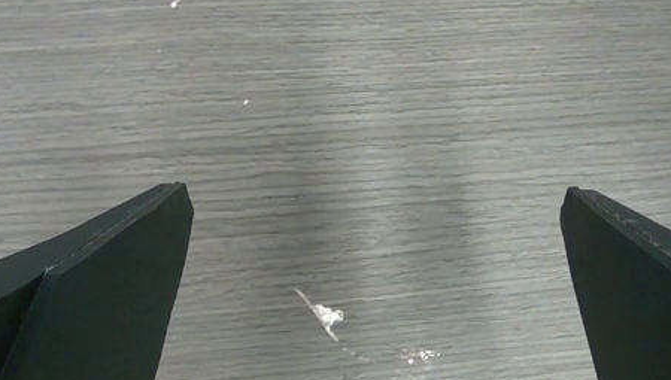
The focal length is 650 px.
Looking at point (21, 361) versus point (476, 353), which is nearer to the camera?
point (21, 361)

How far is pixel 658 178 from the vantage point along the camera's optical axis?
24.1cm

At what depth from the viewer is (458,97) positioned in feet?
0.788

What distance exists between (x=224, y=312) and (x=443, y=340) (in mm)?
79

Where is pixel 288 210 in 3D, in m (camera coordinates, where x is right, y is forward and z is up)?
(-0.016, 0.238, -0.007)

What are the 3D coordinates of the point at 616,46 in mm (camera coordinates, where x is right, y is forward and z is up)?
(111, 242, 56)

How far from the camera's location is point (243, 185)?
0.780ft

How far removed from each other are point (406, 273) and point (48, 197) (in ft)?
0.427

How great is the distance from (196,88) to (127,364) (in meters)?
0.136

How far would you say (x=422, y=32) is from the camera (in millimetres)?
240

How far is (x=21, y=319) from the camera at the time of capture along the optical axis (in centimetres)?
8.7

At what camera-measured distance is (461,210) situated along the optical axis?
9.41 inches

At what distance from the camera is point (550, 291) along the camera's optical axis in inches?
9.41

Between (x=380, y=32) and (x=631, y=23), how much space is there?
100mm

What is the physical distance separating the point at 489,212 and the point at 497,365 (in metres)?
0.056

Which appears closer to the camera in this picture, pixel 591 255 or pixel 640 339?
pixel 640 339

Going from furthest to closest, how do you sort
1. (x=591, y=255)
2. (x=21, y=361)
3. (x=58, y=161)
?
(x=58, y=161)
(x=591, y=255)
(x=21, y=361)

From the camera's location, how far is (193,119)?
0.238 m

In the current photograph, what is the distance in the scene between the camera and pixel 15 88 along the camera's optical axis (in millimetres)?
237

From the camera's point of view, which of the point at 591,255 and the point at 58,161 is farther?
the point at 58,161

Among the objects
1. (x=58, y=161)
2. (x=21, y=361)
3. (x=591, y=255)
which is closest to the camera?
(x=21, y=361)

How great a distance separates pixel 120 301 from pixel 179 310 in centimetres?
12.2

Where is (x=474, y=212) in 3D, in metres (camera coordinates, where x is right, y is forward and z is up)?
(0.052, 0.239, -0.008)
